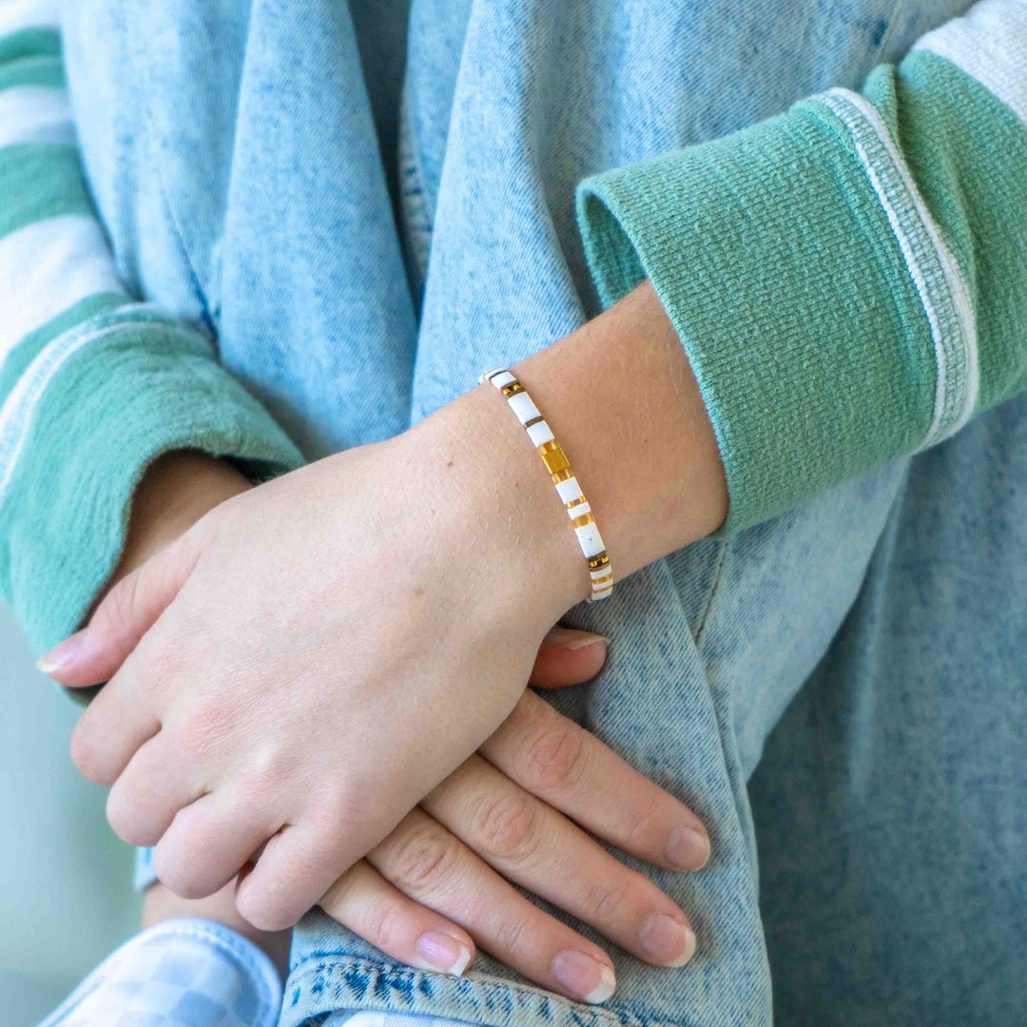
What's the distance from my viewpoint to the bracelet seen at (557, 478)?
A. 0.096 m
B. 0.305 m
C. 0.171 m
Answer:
B.
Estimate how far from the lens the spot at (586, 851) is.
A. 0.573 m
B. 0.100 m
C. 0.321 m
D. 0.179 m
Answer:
C.
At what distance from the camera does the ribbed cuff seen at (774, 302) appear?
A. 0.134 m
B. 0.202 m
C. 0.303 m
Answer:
C.
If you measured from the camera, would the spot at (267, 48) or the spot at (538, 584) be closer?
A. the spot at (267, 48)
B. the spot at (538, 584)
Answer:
B.
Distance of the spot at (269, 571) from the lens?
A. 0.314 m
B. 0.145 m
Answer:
A.
